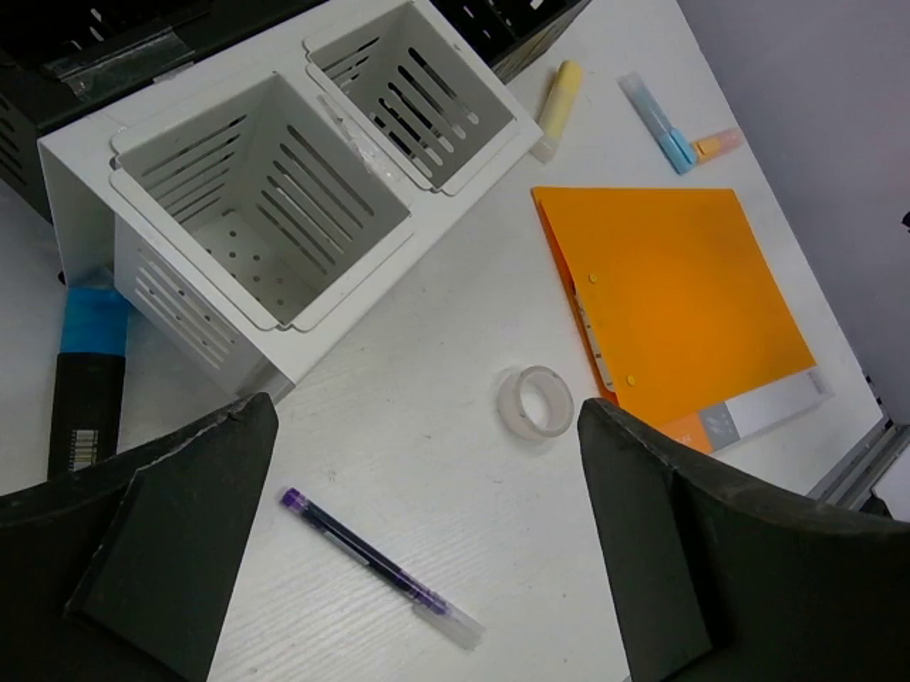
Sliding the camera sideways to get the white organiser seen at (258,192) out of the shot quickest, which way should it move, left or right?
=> right
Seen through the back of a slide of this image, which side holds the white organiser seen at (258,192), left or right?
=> right
